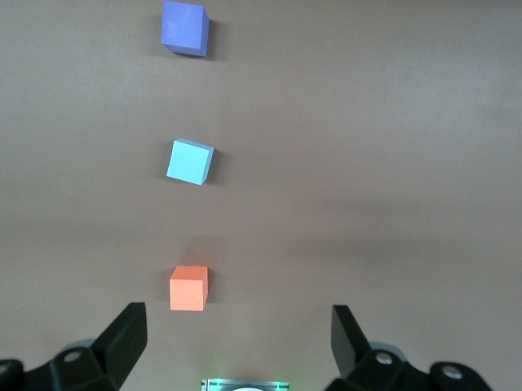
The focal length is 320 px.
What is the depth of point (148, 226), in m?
0.607
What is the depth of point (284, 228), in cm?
61.7
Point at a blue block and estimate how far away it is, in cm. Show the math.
Pixel: (185, 20)
Opposite edges: (162, 26), (208, 30)
Size in the image = sqrt((208 - 162)**2 + (30 - 26)**2) = 46 px
Actual size ~ 7.1 cm
Distance = focal length * actual size / size in the image = 320 * 7.1 / 46 = 49.4 cm
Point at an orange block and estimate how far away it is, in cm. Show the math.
Pixel: (189, 280)
Opposite edges: (188, 266), (188, 309)
Size in the image = 309 - 266 = 43 px
Actual size ~ 8.0 cm
Distance = focal length * actual size / size in the image = 320 * 8.0 / 43 = 59.5 cm
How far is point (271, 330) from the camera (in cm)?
67.2
